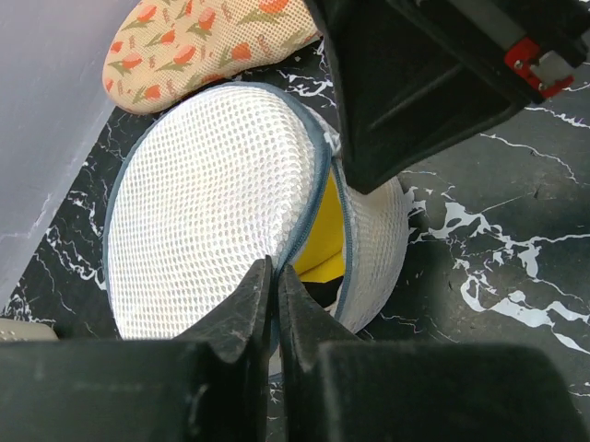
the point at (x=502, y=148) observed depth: 26.7 cm.
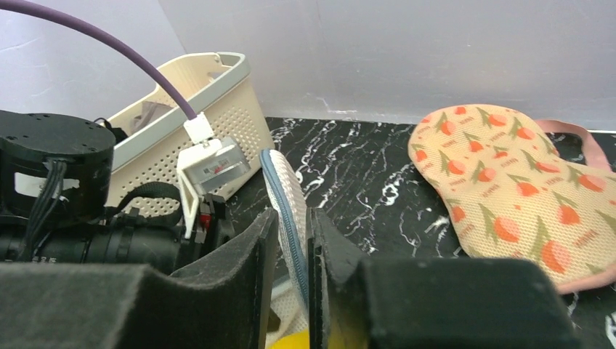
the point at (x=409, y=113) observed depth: 59.3 cm.
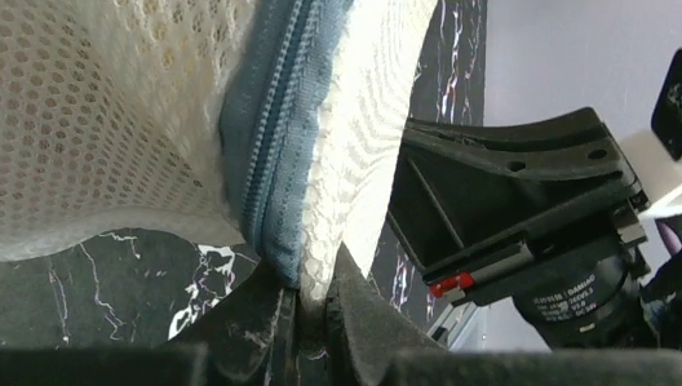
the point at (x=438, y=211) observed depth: 25.7 cm.
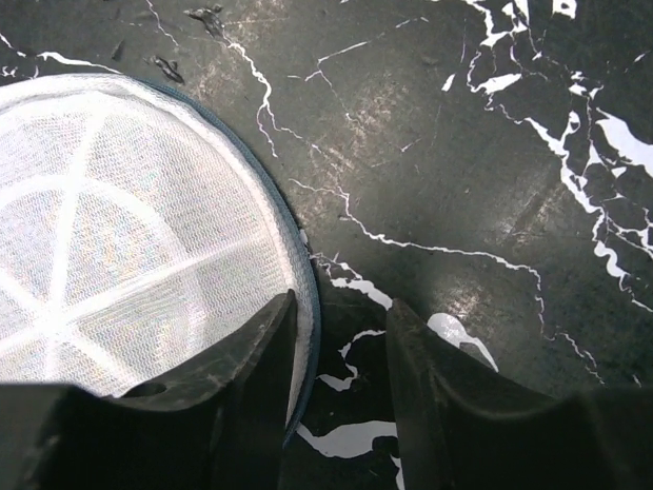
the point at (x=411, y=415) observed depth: 8.5 cm.
